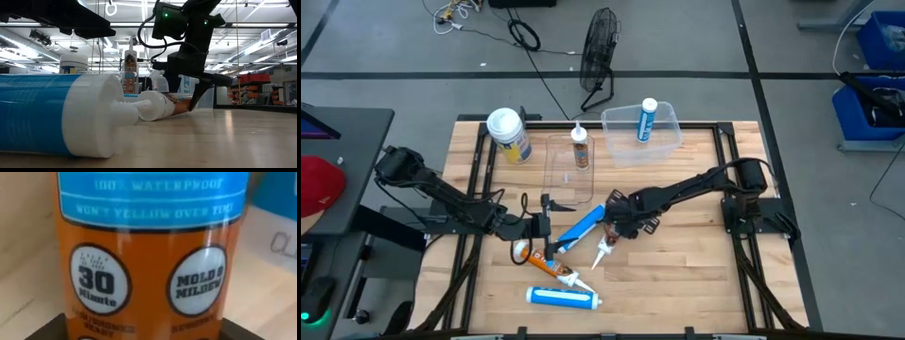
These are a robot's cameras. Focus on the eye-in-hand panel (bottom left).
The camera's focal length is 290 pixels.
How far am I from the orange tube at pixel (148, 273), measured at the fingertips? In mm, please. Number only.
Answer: 48
